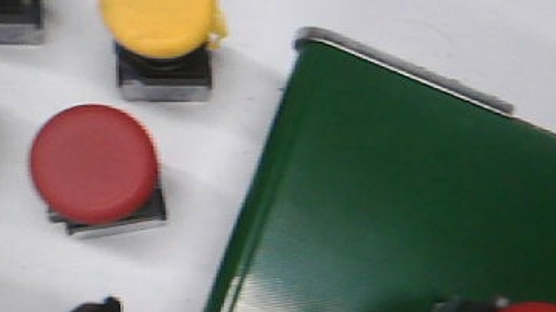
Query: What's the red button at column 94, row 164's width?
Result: about 3.7 cm
